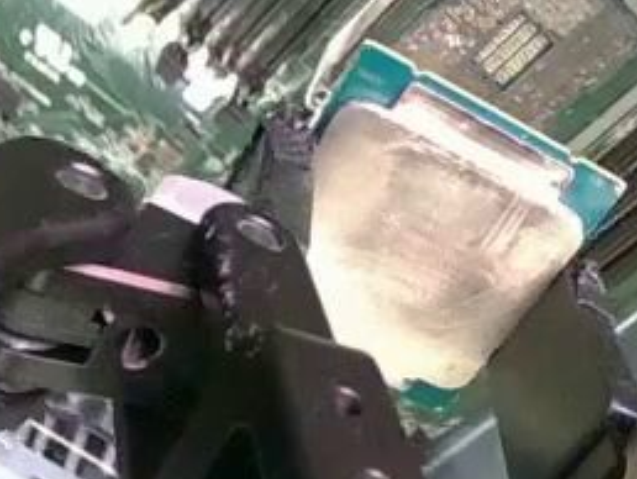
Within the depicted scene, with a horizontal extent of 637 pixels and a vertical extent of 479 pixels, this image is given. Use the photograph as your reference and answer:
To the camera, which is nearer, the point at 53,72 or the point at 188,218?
the point at 188,218

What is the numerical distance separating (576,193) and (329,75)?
144mm

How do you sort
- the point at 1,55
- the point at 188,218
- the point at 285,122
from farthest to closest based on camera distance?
the point at 1,55 → the point at 285,122 → the point at 188,218

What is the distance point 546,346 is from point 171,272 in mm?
60

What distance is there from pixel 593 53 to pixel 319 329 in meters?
0.193

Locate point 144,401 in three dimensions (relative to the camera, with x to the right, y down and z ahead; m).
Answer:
(-0.019, 0.018, 0.108)

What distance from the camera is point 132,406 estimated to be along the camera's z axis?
0.108 metres

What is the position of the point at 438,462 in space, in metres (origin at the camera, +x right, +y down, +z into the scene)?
(0.043, 0.080, 0.345)

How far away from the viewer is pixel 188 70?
0.265 metres

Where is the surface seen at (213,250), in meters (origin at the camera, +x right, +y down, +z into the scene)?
(-0.012, 0.001, 0.110)

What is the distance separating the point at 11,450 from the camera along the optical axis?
260 mm

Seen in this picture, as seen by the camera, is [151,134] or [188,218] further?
[151,134]

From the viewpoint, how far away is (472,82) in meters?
0.275

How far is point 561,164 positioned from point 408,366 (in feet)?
0.135

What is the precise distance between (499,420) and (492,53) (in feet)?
0.487

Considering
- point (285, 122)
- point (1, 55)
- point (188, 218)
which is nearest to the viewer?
point (188, 218)

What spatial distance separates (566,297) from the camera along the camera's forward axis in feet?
0.471

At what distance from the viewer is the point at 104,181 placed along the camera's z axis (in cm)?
10.9

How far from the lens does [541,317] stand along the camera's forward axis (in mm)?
147

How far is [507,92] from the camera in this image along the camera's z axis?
27.6cm

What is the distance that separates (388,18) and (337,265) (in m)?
0.136

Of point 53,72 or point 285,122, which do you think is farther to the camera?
point 53,72

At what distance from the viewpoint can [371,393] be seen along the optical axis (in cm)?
8.9
